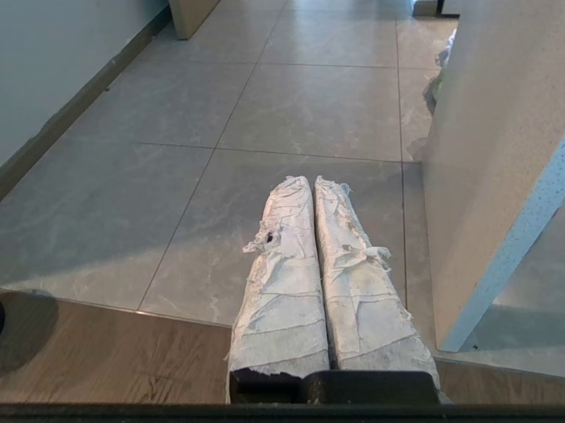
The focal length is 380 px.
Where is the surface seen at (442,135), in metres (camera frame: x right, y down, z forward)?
(0.385, -0.184, 0.918)

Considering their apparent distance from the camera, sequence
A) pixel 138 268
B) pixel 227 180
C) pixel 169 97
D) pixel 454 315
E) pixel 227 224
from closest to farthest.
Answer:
pixel 454 315 → pixel 138 268 → pixel 227 224 → pixel 227 180 → pixel 169 97

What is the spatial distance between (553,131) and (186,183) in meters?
0.951

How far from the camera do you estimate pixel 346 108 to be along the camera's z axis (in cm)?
139.0

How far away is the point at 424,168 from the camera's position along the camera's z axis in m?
1.117

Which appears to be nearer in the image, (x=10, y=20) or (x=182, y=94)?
(x=10, y=20)

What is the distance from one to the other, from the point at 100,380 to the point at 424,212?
0.873 meters

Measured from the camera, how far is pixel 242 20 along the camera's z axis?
78.89 inches

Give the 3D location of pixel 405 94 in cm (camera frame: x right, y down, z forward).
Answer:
(46.1, -44.3, 143.8)

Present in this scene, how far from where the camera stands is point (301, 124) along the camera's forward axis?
133.7cm

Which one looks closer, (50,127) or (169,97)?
(50,127)

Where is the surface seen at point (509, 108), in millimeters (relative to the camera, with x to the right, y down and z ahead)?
(320, -146, 539)

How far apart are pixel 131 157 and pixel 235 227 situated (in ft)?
1.627

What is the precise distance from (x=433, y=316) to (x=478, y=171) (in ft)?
1.166

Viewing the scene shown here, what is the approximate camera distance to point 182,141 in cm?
130.4

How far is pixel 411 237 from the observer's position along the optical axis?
0.977 meters

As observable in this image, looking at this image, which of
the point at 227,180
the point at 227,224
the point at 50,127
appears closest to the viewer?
the point at 227,224

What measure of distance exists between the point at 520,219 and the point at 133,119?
132.1 centimetres

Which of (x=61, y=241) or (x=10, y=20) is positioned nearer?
(x=61, y=241)

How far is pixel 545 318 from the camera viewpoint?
0.813 metres

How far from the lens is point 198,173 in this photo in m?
1.188

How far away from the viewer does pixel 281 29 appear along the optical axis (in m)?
1.904

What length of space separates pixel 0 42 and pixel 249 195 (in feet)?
2.840
